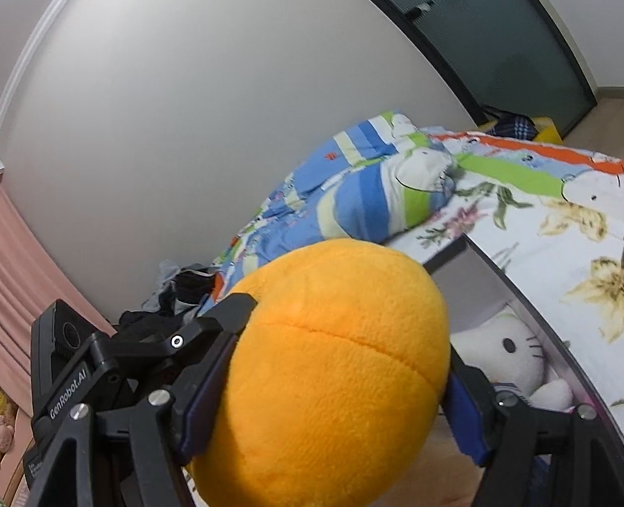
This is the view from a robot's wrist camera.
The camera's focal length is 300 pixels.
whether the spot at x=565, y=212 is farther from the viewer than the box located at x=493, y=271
yes
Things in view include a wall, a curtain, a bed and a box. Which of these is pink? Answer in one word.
Curtain
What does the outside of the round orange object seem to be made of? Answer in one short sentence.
It seems to be made of soft, fuzzy plush fabric.
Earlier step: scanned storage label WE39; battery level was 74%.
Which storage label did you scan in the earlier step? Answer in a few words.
Storage label WE39
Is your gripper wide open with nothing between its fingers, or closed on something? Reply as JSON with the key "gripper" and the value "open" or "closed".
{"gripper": "closed"}
